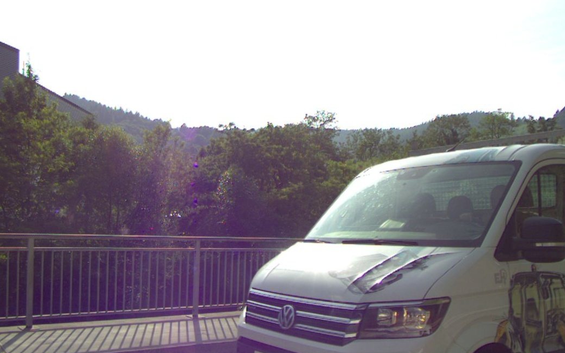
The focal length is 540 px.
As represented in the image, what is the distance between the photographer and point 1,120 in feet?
95.7

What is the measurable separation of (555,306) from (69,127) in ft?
94.6

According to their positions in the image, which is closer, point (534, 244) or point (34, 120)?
point (534, 244)

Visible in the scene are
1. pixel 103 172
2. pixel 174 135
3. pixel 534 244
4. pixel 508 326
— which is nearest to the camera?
pixel 508 326

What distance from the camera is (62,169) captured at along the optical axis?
31327 millimetres

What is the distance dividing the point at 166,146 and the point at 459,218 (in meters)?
28.3

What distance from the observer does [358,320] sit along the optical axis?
15.1 feet

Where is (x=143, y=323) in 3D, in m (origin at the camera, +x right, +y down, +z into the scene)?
(-1.91, 1.93, 7.03)

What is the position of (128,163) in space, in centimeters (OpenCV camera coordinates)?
(-895, -75, 3035)

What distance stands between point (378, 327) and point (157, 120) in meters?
29.8

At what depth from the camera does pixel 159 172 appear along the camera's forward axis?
30954 mm

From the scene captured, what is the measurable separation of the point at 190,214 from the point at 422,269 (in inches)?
1421

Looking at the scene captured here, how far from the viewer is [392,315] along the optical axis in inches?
171

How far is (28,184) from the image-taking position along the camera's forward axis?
2691cm

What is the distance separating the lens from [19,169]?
30.7 meters

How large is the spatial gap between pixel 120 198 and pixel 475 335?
93.3 ft

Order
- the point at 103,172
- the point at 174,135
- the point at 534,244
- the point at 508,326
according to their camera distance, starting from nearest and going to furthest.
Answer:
the point at 508,326
the point at 534,244
the point at 103,172
the point at 174,135

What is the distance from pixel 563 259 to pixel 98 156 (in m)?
29.7

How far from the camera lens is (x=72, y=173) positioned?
1172 inches

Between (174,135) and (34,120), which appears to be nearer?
(34,120)

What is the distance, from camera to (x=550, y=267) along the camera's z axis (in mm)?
4516

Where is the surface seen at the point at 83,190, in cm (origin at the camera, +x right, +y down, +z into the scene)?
(-1184, 70, 3052)

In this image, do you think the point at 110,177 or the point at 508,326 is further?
the point at 110,177
